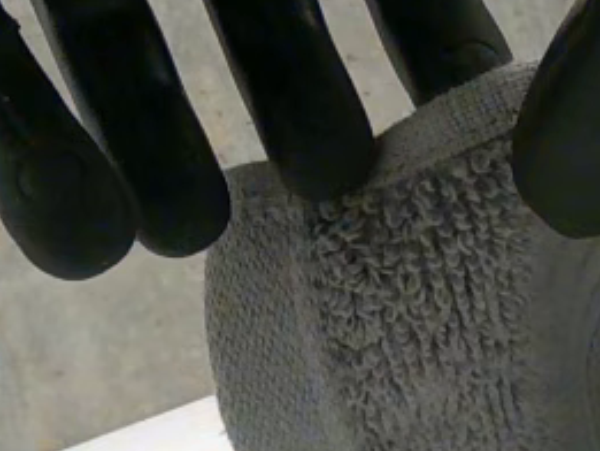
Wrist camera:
Is the separation between the point at (x=26, y=330) and the camera under 30 cm? Reply YES or NO.
NO
Checking: how far is the point at (x=171, y=392) from my camera right now in cm?
69.5 cm.
Please report the distance between the lens and the point at (x=104, y=323). Answer in cm.
Roughly 68.7 cm from the viewpoint.
Camera distance of the point at (x=33, y=272) in cm?
67.8 cm from the camera.
How far away from the viewer does the point at (x=70, y=447) sit in cm?
68.7 cm from the camera.
